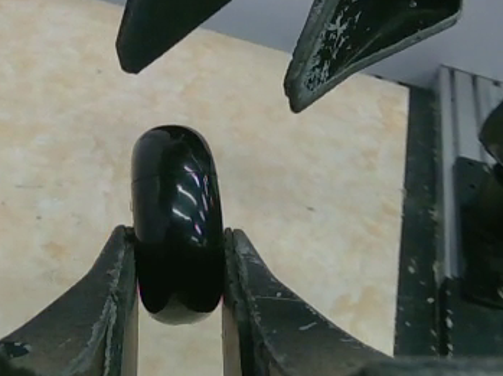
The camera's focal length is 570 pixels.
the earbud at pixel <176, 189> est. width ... 0.019 metres
